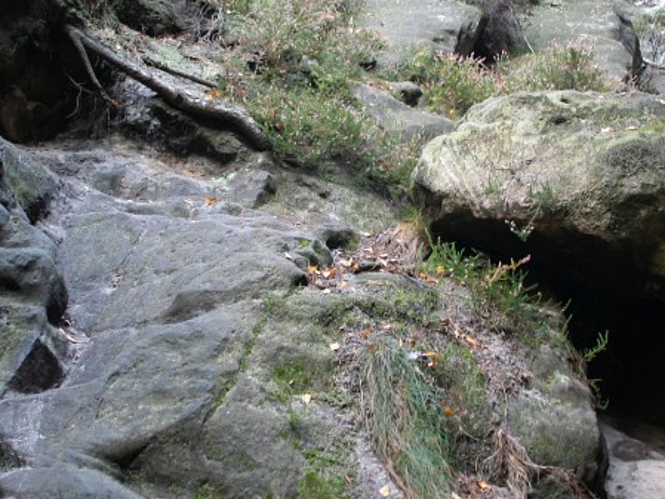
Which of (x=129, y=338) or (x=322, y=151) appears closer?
(x=129, y=338)

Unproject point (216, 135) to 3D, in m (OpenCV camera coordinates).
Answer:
(-1.15, -1.16, 8.72)

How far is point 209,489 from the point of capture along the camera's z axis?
4.91 meters

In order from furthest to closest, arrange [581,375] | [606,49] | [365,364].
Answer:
[606,49] > [581,375] > [365,364]

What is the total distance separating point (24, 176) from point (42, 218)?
39 cm

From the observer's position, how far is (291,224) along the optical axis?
755 centimetres

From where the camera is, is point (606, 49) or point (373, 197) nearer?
point (373, 197)

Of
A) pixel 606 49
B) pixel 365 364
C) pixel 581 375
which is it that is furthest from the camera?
pixel 606 49

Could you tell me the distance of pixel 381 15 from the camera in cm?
1267

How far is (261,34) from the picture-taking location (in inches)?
383

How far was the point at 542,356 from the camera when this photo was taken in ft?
21.5

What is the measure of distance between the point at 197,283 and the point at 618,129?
357 centimetres

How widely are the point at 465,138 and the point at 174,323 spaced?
3.13 metres

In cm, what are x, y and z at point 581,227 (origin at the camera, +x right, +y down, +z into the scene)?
(196, -17, 656)

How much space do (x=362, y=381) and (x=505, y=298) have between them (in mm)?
1725

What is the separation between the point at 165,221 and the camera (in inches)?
282

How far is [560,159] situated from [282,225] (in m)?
2.42

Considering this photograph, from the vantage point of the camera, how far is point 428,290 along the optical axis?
21.9ft

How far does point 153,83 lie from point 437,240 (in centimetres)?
330

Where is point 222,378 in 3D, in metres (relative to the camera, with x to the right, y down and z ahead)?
(-0.67, 0.79, 5.43)

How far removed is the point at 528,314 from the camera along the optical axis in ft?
22.5

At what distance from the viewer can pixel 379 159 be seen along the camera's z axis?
28.7ft

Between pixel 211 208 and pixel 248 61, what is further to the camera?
pixel 248 61
